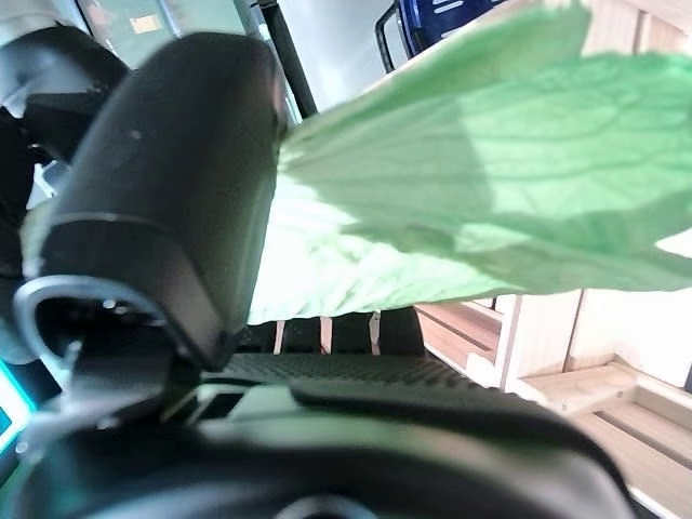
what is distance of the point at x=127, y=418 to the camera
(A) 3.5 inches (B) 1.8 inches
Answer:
(B) 1.8 inches
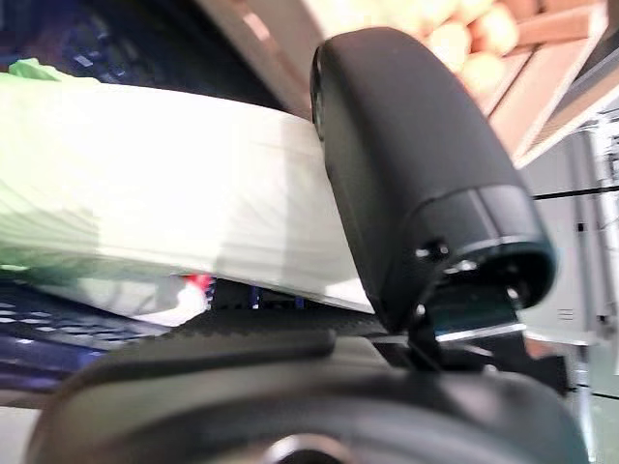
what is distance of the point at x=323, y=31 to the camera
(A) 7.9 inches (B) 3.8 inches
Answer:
(A) 7.9 inches
